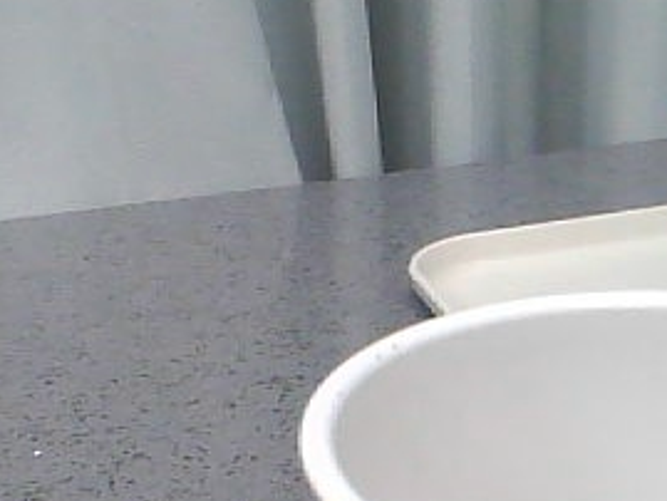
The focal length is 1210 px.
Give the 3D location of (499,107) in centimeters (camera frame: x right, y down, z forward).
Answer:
(8.7, -7.4, 65.6)

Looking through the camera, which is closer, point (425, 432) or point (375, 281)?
point (425, 432)

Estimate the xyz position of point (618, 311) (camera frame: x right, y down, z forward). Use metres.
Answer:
(0.044, 0.010, 0.192)

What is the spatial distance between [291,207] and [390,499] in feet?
1.34

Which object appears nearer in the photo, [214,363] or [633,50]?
[214,363]

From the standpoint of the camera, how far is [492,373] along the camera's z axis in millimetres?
194

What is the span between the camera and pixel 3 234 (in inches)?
22.63

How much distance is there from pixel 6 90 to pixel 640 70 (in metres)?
0.32

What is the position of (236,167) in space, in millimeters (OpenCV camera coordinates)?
(-49, -42, 621)

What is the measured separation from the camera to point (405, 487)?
0.18m

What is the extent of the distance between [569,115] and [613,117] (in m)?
0.02

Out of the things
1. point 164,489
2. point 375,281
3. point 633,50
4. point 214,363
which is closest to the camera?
point 164,489

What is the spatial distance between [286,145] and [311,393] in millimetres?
264

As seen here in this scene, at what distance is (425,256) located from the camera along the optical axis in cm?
45.9

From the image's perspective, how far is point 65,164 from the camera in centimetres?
60.2

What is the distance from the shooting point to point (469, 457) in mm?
193

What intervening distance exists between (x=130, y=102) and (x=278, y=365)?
9.43 inches

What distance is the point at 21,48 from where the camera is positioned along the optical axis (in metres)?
0.58

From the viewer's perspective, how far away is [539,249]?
1.566ft

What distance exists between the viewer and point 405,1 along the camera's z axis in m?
0.63

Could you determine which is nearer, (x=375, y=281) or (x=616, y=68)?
(x=375, y=281)

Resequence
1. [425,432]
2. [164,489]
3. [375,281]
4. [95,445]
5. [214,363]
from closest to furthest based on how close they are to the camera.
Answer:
[425,432]
[164,489]
[95,445]
[214,363]
[375,281]

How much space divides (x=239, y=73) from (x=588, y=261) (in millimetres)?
216
